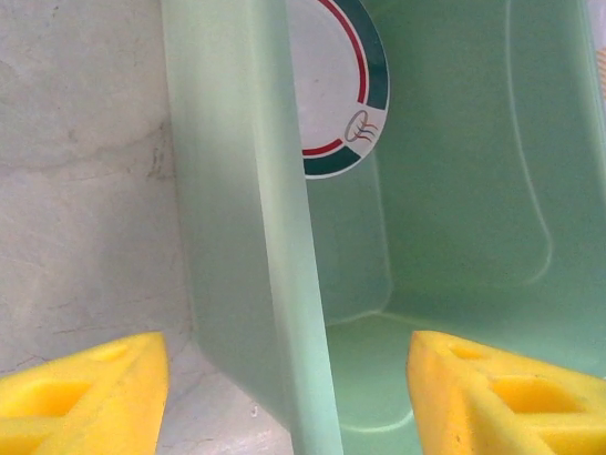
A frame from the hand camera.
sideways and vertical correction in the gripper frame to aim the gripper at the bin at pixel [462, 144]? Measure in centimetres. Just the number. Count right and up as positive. [15, -5]
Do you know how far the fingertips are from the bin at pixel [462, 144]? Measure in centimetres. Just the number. 31
